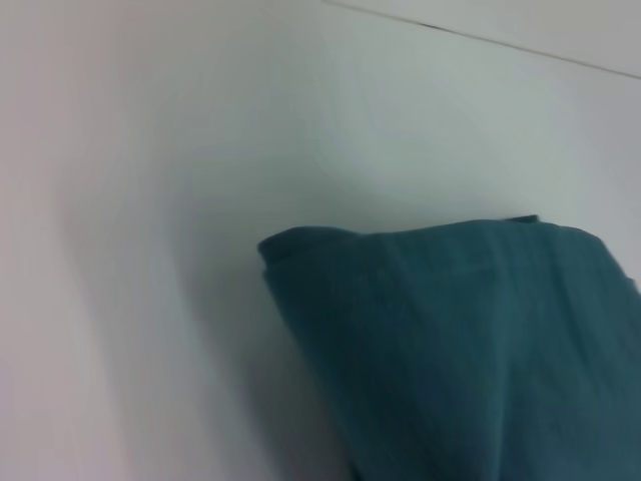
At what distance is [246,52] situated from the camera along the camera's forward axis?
0.286 meters

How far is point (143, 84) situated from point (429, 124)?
0.166 m

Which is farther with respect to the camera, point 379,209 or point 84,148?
point 379,209

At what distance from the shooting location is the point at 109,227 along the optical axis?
0.707ft

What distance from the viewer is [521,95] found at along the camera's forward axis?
0.418 metres

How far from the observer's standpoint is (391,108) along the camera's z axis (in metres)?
0.331

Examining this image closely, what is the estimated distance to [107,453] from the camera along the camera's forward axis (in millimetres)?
188

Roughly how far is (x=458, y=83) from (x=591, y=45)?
214mm

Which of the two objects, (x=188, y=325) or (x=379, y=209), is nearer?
(x=188, y=325)

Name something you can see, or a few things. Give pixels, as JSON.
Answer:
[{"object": "shirt", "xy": [461, 342]}]

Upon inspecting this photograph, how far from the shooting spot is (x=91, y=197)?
0.708 ft

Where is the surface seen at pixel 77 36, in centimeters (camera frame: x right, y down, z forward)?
(-9.1, -8.0, 23.7)

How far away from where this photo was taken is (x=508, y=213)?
1.164 feet

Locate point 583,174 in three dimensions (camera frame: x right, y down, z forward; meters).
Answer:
(0.186, -0.047, 0.424)

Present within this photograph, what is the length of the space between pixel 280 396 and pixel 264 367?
0.012m

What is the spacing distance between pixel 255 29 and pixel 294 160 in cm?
7.0

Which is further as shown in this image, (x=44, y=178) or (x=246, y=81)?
(x=246, y=81)

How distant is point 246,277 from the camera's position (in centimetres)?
23.9
